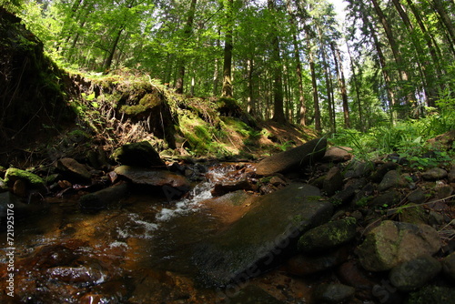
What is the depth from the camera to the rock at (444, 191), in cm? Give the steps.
Opposite edges: (434, 194), (454, 190)
Actual size parallel to the image plane ~ 22.5 cm
Size in pixels = sqrt((454 - 434)**2 + (194 - 190)**2) = 20 px
Focal length ~ 240 px
Depth = focal length * actual size / size in pixels = 240 * 22.5 / 20 = 270.0 cm
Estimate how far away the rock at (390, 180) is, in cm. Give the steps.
Opposite edges: (377, 188), (407, 182)
Actual size parallel to the image plane ~ 38.1 cm
Size in pixels = sqrt((407 - 377)**2 + (188 - 182)**2) = 31 px
Depth = focal length * actual size / size in pixels = 240 * 38.1 / 31 = 295.0 cm
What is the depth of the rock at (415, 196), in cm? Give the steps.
Opposite edges: (407, 196), (427, 196)
Actual size parallel to the image plane ~ 21.5 cm
Size in pixels = 427 - 407 = 20 px
Depth = focal length * actual size / size in pixels = 240 * 21.5 / 20 = 258.0 cm
